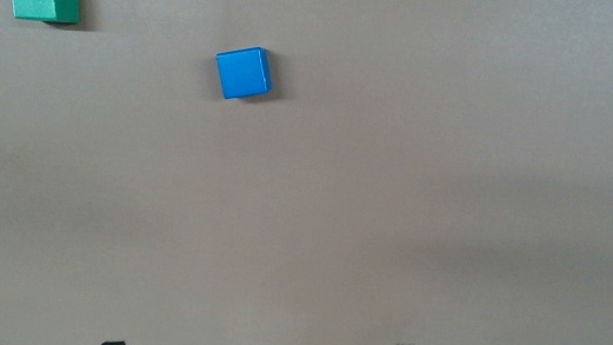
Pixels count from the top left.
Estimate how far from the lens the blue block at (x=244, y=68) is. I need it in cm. 49.8 centimetres
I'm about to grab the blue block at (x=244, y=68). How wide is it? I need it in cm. 5.4 centimetres
